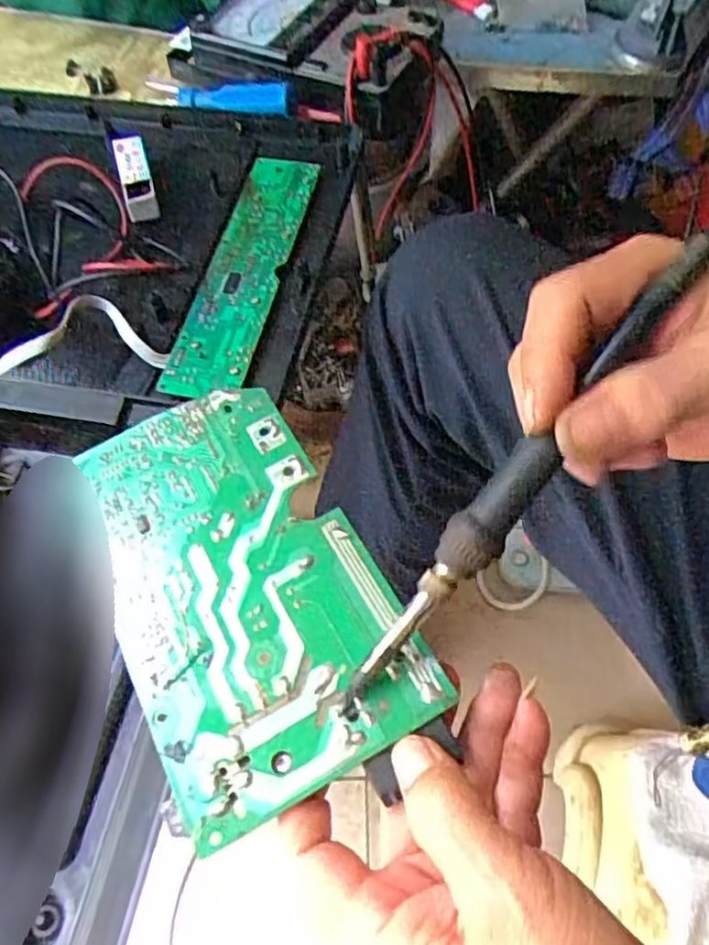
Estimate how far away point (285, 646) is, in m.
0.28
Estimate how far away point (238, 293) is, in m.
0.44
